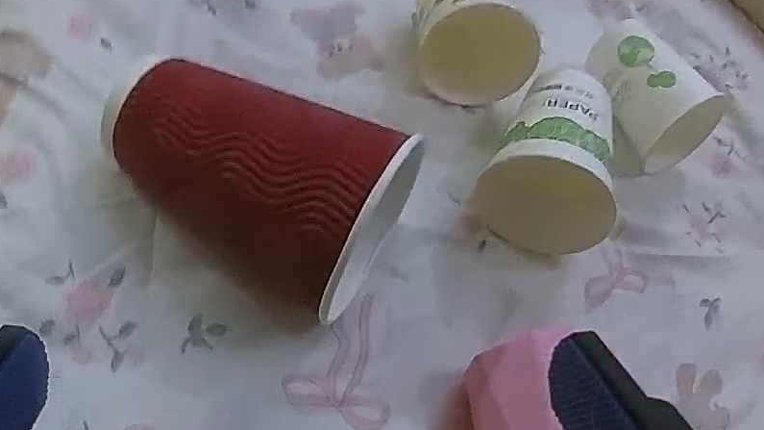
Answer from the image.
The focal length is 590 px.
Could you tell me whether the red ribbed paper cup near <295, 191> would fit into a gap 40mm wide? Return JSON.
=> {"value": false}
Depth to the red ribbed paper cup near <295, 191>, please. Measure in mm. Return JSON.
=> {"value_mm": 213}
